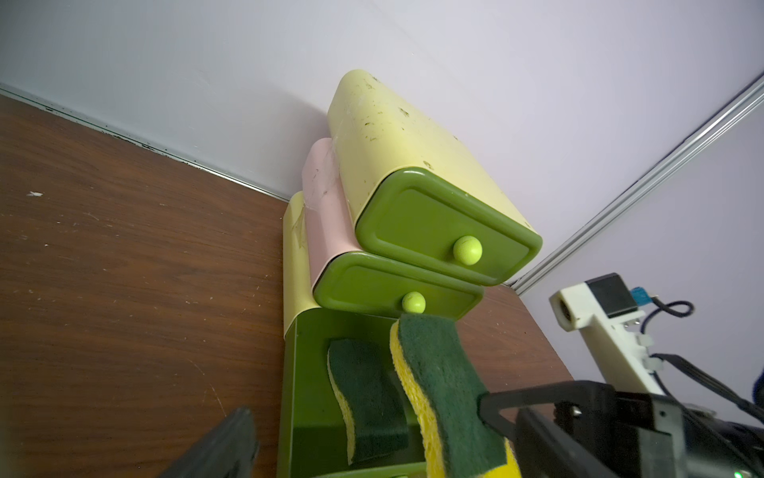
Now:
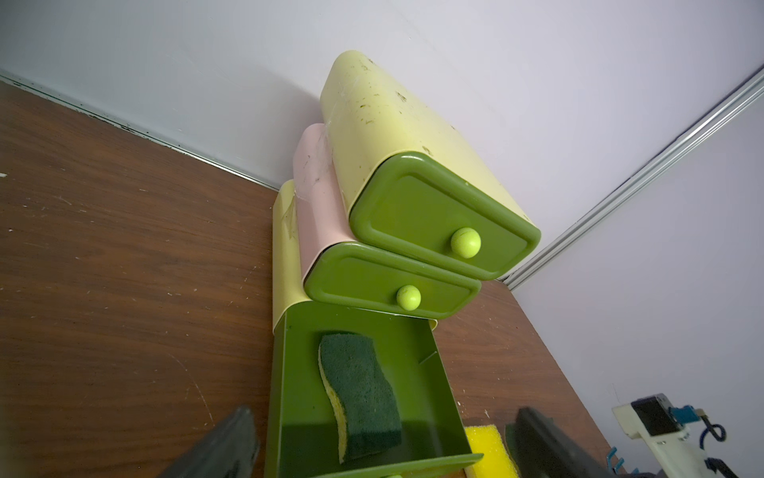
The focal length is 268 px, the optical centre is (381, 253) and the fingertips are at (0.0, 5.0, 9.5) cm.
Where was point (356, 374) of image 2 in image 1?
[363, 379]
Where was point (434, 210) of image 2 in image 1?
[436, 220]
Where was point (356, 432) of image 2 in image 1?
[364, 435]
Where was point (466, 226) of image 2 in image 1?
[467, 235]
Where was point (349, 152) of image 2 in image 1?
[355, 167]
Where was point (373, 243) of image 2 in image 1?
[378, 252]
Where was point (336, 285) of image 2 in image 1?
[344, 292]
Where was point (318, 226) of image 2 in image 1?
[327, 236]
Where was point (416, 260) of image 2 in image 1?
[420, 267]
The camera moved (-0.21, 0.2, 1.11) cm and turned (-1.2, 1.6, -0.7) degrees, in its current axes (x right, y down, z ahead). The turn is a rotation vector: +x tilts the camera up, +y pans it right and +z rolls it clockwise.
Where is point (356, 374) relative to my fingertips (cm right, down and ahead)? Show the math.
In image 1: (363, 379)
Lens distortion: small
Without the rotation = (363, 379) rotated by (1.2, -1.6, 0.7) degrees = (354, 372)
Shift in x = 354 − 356 = -2 px, too small to triangulate
Depth by eye ≈ 28.6 cm
Right of the camera ≈ -2.7 cm
Down from the camera ≈ 12.1 cm
From the fingertips = (right, down, depth) − fingertips = (-2.7, 12.1, 28.6) − (0.0, 5.0, 9.5) = (-2.7, 7.1, 19.1) cm
Between the fingers? no
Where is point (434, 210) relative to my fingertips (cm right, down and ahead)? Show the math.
In image 1: (436, 220)
Lens distortion: small
Without the rotation = (436, 220) rotated by (1.2, -1.6, 0.7) degrees = (429, 215)
Shift in x = 429 − 434 = -5 px, too small to triangulate
Depth by eye ≈ 20.0 cm
Right of the camera ≈ 4.0 cm
Down from the camera ≈ -3.0 cm
From the fingertips = (right, down, depth) − fingertips = (4.0, -3.0, 20.0) − (0.0, 5.0, 9.5) = (4.0, -8.0, 10.5) cm
Between the fingers? no
